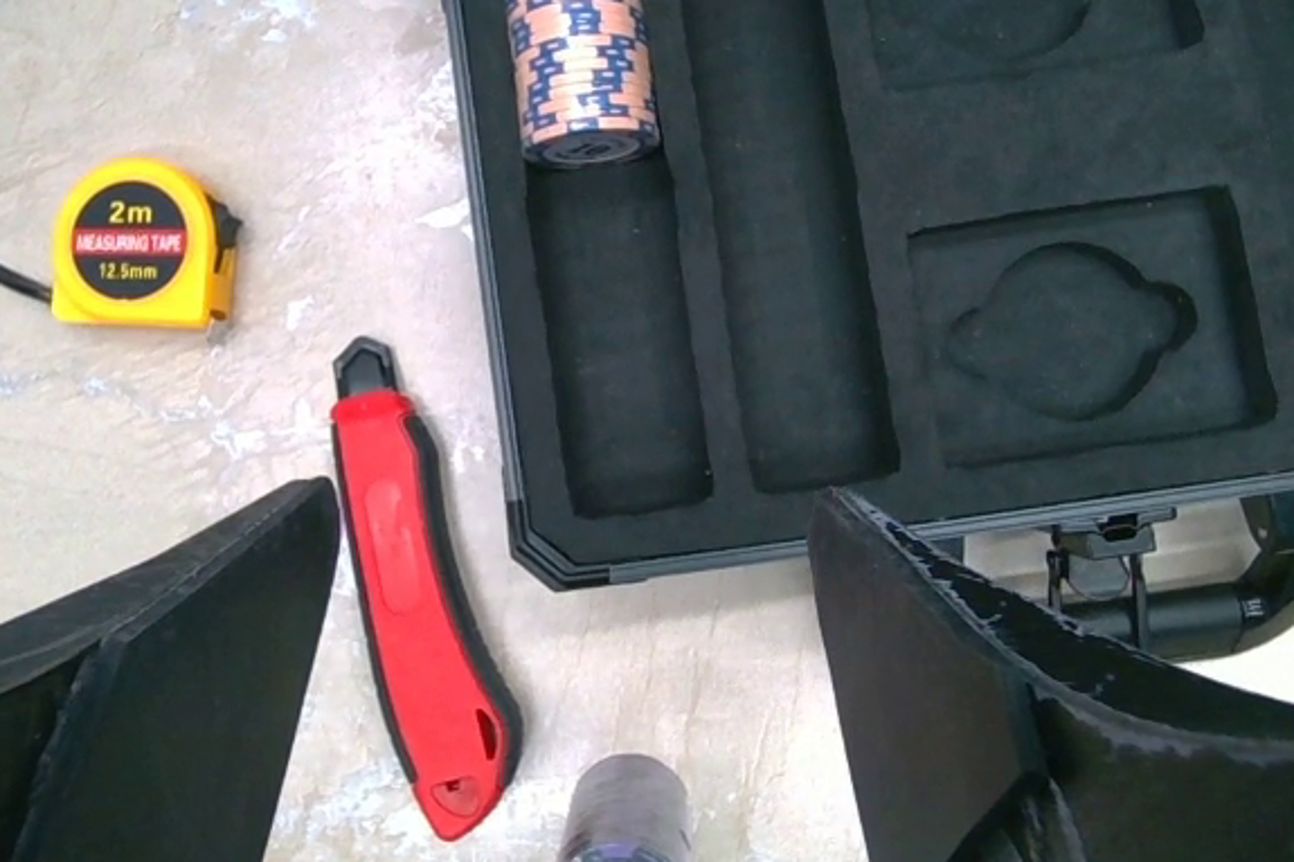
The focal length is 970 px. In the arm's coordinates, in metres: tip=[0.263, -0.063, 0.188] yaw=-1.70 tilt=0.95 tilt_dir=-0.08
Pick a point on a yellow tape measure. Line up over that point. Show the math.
Yellow tape measure: pixel (147, 235)
Going straight down, the gripper lands at: (627, 478)
Offset right in the picture: about -0.160 m
Offset up in the picture: about 0.078 m
Picture right, in the arm's axes = (cos(yaw), sin(yaw)) = (cos(-1.70), sin(-1.70)) = (-0.129, -0.992)
Picture up, in the arm's axes = (-sin(yaw), cos(yaw)) = (0.992, -0.129)
Move = offset right * picture right + offset up * picture up = -0.160 * (-0.129, -0.992) + 0.078 * (0.992, -0.129) = (0.098, 0.149) m
Target = tip + move = (0.263, -0.063) + (0.098, 0.149) = (0.361, 0.086) m
Distance to move = sqrt(0.098^2 + 0.149^2) = 0.178 m
Lined up to begin with (within 0.02 m)? 0.178 >= 0.02, so no
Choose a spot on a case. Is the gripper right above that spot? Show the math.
Case: pixel (1074, 241)
Going straight down, the gripper lands at: (627, 478)
Offset right in the picture: about 0.127 m
Offset up in the picture: about 0.067 m
Picture right, in the arm's axes = (cos(yaw), sin(yaw)) = (cos(-1.70), sin(-1.70)) = (-0.129, -0.992)
Picture up, in the arm's axes = (-sin(yaw), cos(yaw)) = (0.992, -0.129)
Move = offset right * picture right + offset up * picture up = 0.127 * (-0.129, -0.992) + 0.067 * (0.992, -0.129) = (0.050, -0.135) m
Target = tip + move = (0.263, -0.063) + (0.050, -0.135) = (0.313, -0.198) m
Distance to move = sqrt(0.050^2 + (-0.135)^2) = 0.144 m
Lined up (within 0.02 m)? 0.144 >= 0.02, so no
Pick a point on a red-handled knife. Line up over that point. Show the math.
Red-handled knife: pixel (451, 714)
Going straight down, the gripper lands at: (627, 478)
Offset right in the picture: about -0.057 m
Offset up in the picture: about -0.075 m
Picture right, in the arm's axes = (cos(yaw), sin(yaw)) = (cos(-1.70), sin(-1.70)) = (-0.129, -0.992)
Picture up, in the arm's axes = (-sin(yaw), cos(yaw)) = (0.992, -0.129)
Move = offset right * picture right + offset up * picture up = -0.057 * (-0.129, -0.992) + (-0.075) * (0.992, -0.129) = (-0.067, 0.066) m
Target = tip + move = (0.263, -0.063) + (-0.067, 0.066) = (0.196, 0.003) m
Distance to move = sqrt((-0.067)^2 + 0.066^2) = 0.094 m
Lined up to begin with (within 0.02 m)? 0.094 >= 0.02, so no
